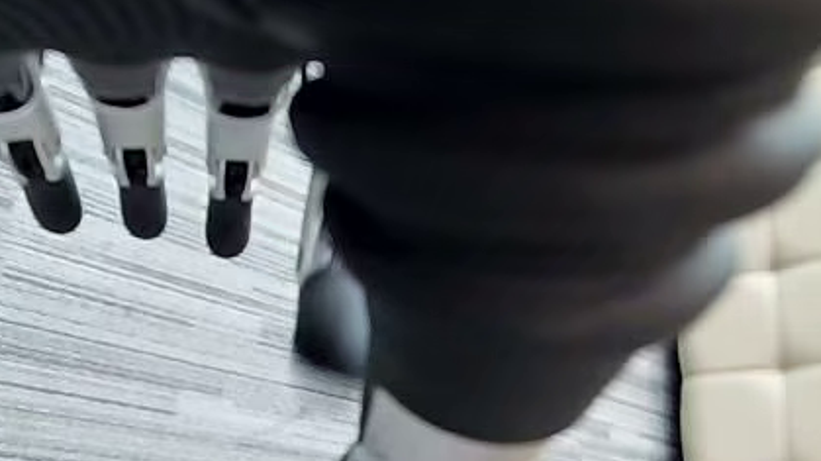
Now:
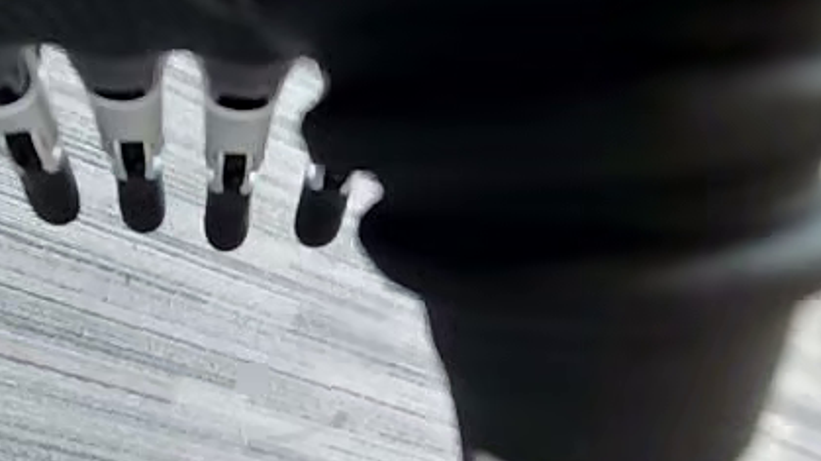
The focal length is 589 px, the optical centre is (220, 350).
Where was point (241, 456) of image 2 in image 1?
[234, 451]
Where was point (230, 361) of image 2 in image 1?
[217, 374]
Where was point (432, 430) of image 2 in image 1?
hidden
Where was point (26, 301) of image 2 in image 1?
[49, 338]
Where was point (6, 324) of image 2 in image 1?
[35, 361]
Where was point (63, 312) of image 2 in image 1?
[81, 346]
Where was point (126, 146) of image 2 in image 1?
on the gripper
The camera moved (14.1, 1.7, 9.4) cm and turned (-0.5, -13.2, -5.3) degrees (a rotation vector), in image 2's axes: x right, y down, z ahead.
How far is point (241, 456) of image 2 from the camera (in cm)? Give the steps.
Same point in image 1: (234, 451)
Lens distortion: small
With the camera's turn undone = (234, 451) rotated by (0.5, 13.2, 5.3) degrees = (363, 456)
Parallax in x = 363 - 241 = 122 px
Pixels from centre = 363 - 220 = 143 px
Depth = (focal length * move right - pixels from centre * move ahead) / parallax = (589 * 14.1 - 143 * 9.4) / 122 = (8304.9 - 1344.2) / 122 = 6960.7 / 122 = 57.1 cm
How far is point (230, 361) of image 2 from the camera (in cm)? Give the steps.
Same point in image 1: (217, 374)
Lens distortion: small
With the camera's turn undone = (217, 374) rotated by (0.5, 13.2, 5.3) degrees = (353, 375)
Parallax in x = 353 - 230 = 123 px
Pixels from centre = 353 - 220 = 133 px
Depth = (focal length * move right - pixels from centre * move ahead) / parallax = (589 * 14.1 - 133 * 9.4) / 123 = (8304.9 - 1250.2) / 123 = 7054.7 / 123 = 57.4 cm
